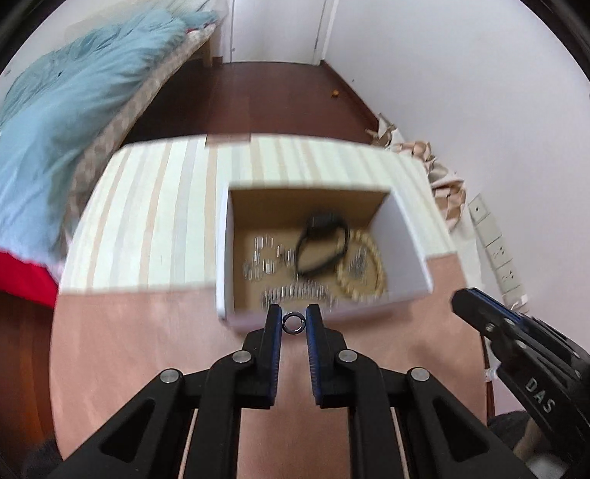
- Which lies at a shorter distance from the camera: the white cardboard box located at (404, 234) or the black watch located at (321, 242)?
(a) the white cardboard box (b) the black watch
- a
- how far away is the pink mat located at (137, 334) from the camera in this shot
(a) 81 millimeters (b) 53 millimeters (c) 189 millimeters (d) 124 millimeters
- c
- Could you tell me how far apart the pink mat located at (137, 334) and the striped mat located at (156, 204) really are?
(a) 298 millimeters (b) 169 millimeters
- b
- depth of the surface at (343, 86)
(a) 2826 millimeters (b) 1574 millimeters
- b
- I'd like the distance from the camera to the striped mat located at (156, 204).
(a) 132 millimeters (b) 273 millimeters (c) 1167 millimeters (d) 565 millimeters
- b
- From where this photo was taken, how far away is the surface at (201, 348)?
(a) 105 millimeters (b) 56 millimeters (c) 367 millimeters (d) 197 millimeters
- d
